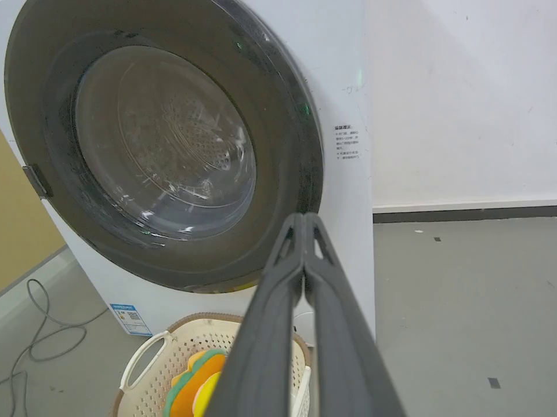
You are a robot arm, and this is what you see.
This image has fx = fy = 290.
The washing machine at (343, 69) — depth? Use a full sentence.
Measured from the camera, the washing machine at (343, 69) is 0.326 m away.
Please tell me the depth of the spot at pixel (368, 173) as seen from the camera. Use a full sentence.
The spot at pixel (368, 173) sits 0.383 m from the camera.
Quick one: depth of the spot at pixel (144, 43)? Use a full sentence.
The distance between the lens and the spot at pixel (144, 43) is 0.361 m.
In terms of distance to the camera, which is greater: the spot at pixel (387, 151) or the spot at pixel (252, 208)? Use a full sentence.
Depth comparison of the spot at pixel (387, 151) and the spot at pixel (252, 208): the farther is the spot at pixel (387, 151).
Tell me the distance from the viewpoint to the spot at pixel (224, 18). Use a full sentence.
The camera depth at the spot at pixel (224, 18) is 0.306 m.
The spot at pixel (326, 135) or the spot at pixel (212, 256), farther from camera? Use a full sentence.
Measured from the camera, the farther of the spot at pixel (326, 135) and the spot at pixel (212, 256) is the spot at pixel (212, 256).
